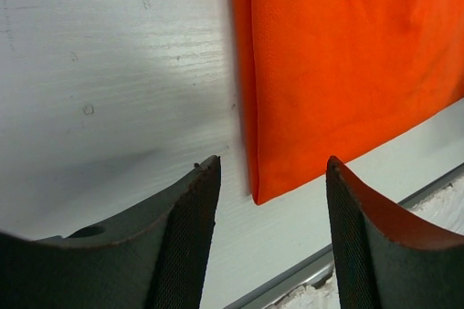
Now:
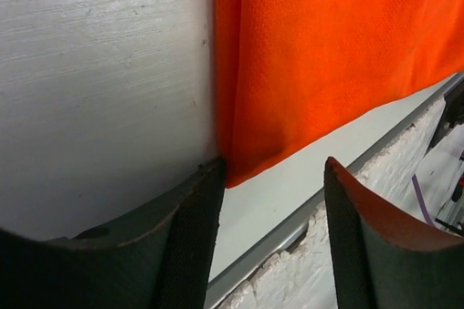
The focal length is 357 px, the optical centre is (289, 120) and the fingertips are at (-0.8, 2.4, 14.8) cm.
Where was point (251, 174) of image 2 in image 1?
[273, 195]
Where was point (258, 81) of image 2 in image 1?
[271, 122]
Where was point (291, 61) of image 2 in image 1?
[299, 108]
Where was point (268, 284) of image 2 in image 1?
out of view
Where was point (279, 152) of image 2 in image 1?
[298, 178]
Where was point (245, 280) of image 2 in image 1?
[272, 304]
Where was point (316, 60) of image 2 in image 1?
[324, 107]
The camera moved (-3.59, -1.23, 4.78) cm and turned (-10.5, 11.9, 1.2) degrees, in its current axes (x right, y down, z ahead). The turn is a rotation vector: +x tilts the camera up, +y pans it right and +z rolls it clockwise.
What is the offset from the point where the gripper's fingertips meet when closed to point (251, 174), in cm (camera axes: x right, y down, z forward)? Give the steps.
Match in image 1: (273, 195)
Lens distortion: small
Corrected for the turn = (273, 195) rotated by (10.5, -11.9, -1.2) degrees = (199, 131)
Disparity in x = 199 − 251 = -52 px
Pixels from centre = 199 − 289 = -90 px
Depth = (focal length × move right − pixels from centre × move ahead) / disparity = (357 × (-3.59) − (-90) × 4.78) / (-52) = (-1281.63 − (-430.2)) / (-52) = -851.43 / (-52) = 16.4 cm
Right of the camera = (x − centre x) × depth / focal length = (251 − 289) × 16.4 / 357 = -1.7 cm
Down from the camera = (y − centre y) × depth / focal length = (174 − 120) × 16.4 / 357 = 2.5 cm
From the fingertips = (right, down, depth) − fingertips = (-1.7, 2.5, 16.4) − (-0.8, 2.4, 14.8) = (-0.9, 0.1, 1.6) cm
If I closed now, would that point be between the fingertips? maybe
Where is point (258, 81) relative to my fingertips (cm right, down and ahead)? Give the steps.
Match in image 1: (271, 122)
Lens distortion: small
Corrected for the turn = (271, 122) rotated by (10.5, -11.9, -1.2) degrees = (193, 56)
Disparity in x = 193 − 258 = -65 px
Pixels from centre = 193 − 289 = -96 px
Depth = (focal length × move right − pixels from centre × move ahead) / disparity = (357 × (-3.59) − (-96) × 4.78) / (-65) = (-1281.63 − (-458.88)) / (-65) = -822.75 / (-65) = 12.7 cm
Right of the camera = (x − centre x) × depth / focal length = (258 − 289) × 12.7 / 357 = -1.1 cm
Down from the camera = (y − centre y) × depth / focal length = (81 − 120) × 12.7 / 357 = -1.4 cm
From the fingertips = (right, down, depth) − fingertips = (-1.1, -1.4, 12.7) − (-0.8, 2.4, 14.8) = (-0.3, -3.8, -2.1) cm
If I closed now, would that point be between the fingertips? no
